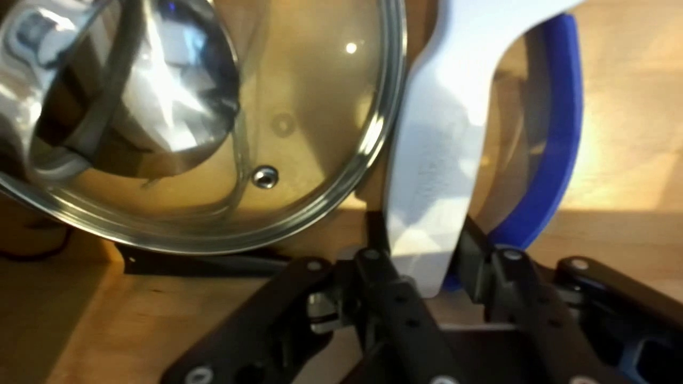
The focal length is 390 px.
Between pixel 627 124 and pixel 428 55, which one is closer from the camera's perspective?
pixel 428 55

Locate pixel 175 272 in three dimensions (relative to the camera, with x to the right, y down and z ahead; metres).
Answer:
(-0.081, 0.038, 0.189)

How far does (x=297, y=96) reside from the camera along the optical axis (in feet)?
0.482

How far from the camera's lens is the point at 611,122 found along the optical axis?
0.484 ft

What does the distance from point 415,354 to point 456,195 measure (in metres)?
0.073

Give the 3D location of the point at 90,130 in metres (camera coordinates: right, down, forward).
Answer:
(-0.080, -0.020, 0.123)

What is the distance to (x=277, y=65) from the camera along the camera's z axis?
14.1cm

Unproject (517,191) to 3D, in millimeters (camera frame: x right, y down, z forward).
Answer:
(74, -1, 165)

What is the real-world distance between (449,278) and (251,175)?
0.303 feet

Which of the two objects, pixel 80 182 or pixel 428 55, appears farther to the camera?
pixel 80 182

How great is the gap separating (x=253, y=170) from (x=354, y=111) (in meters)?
0.048

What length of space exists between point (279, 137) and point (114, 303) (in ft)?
0.354

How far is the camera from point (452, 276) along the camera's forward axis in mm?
161

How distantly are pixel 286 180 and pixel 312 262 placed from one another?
5.3cm

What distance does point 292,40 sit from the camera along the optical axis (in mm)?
137

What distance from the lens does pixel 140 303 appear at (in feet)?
0.577

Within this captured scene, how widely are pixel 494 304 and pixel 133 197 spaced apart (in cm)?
14.3

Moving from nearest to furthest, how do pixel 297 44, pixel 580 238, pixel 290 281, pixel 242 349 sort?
pixel 242 349
pixel 290 281
pixel 297 44
pixel 580 238

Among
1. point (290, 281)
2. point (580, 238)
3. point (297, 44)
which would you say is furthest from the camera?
point (580, 238)

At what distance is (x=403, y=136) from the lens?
5.09 inches

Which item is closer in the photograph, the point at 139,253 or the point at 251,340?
the point at 251,340

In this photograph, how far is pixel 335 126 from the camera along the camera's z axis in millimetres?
153

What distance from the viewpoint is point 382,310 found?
9.2 cm
